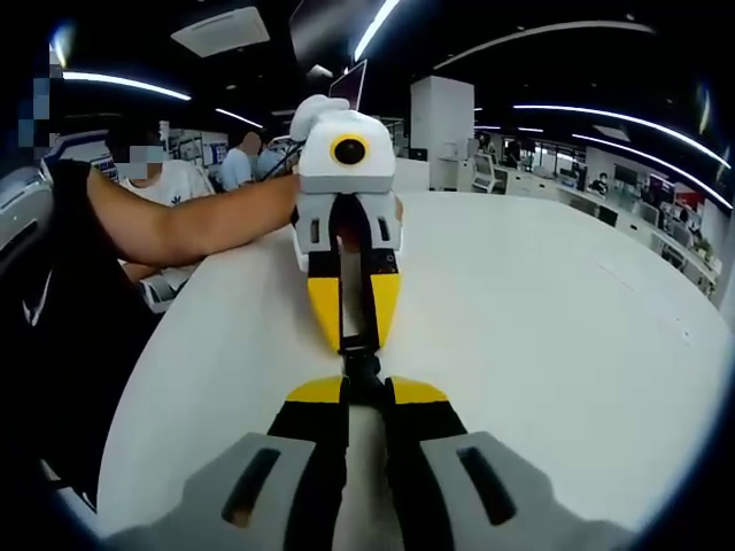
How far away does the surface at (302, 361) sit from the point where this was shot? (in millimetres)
About 147 millimetres from the camera.
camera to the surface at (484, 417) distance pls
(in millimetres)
It's roughly 106 millimetres from the lens.
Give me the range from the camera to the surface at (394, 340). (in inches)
6.5 inches from the camera.
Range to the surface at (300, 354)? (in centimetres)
The camera is 15.2 centimetres from the surface at (300, 354).
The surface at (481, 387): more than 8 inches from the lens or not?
no
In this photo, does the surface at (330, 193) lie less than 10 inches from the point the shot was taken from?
yes
